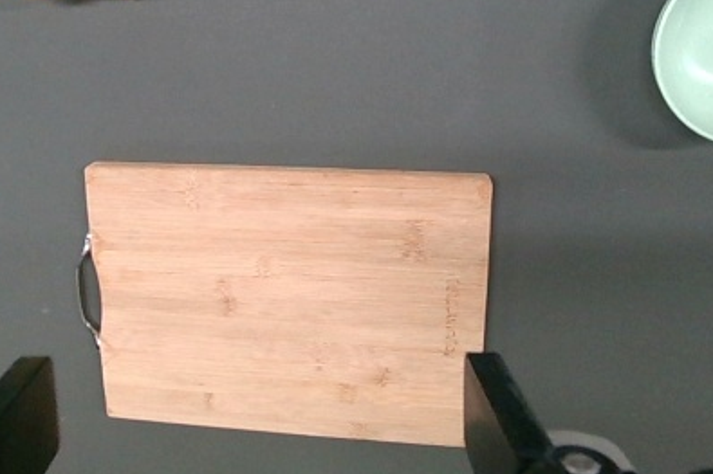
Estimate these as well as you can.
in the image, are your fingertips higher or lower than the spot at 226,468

higher

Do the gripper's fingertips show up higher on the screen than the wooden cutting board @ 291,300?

no

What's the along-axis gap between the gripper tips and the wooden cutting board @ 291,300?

407 mm

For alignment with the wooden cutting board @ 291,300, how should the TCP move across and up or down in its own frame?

3 mm left; 110 mm down

